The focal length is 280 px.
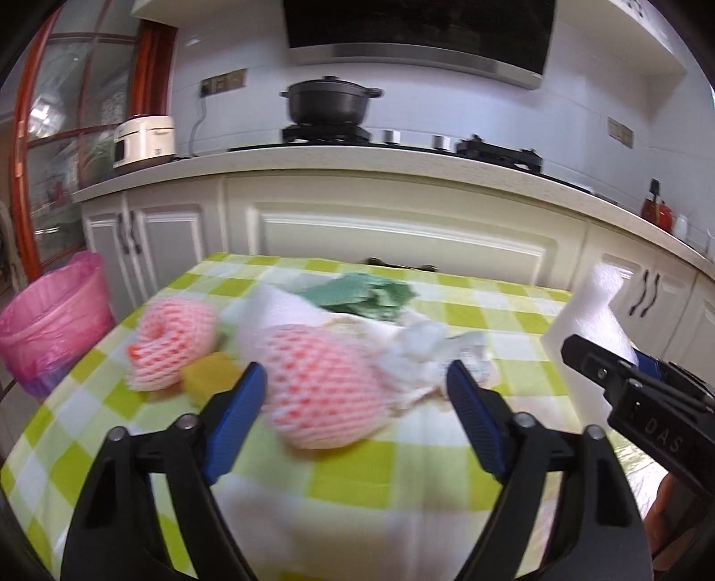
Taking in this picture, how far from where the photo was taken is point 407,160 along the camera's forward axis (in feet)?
1.276

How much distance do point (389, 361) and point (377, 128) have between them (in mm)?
943

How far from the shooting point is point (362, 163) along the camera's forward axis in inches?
15.89

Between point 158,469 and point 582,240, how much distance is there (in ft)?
2.095

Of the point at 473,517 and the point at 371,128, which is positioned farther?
the point at 371,128

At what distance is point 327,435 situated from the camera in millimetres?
148

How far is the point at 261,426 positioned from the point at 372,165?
1.267 feet

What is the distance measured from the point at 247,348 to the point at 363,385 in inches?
4.00

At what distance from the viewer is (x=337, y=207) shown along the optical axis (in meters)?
0.476

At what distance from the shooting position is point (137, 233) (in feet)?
1.899

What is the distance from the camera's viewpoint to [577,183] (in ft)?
2.588

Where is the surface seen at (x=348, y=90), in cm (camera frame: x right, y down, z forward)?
(-1.9, -49.5, 53.8)

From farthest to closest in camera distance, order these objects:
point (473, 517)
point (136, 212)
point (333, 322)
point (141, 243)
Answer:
point (141, 243)
point (136, 212)
point (333, 322)
point (473, 517)

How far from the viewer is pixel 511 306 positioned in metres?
0.377

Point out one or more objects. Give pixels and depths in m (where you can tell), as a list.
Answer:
- pink bag (49,326)
- pink net fruit wrap (321,385)
- table (491,309): 0.368 m
- small yellow sponge (210,376): 0.190 m
- black pot (328,101): 0.548 m

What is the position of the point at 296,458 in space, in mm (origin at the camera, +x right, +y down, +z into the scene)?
(-43, 118, 170)

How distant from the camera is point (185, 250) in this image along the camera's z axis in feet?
1.891

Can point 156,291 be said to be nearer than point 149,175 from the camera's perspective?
No
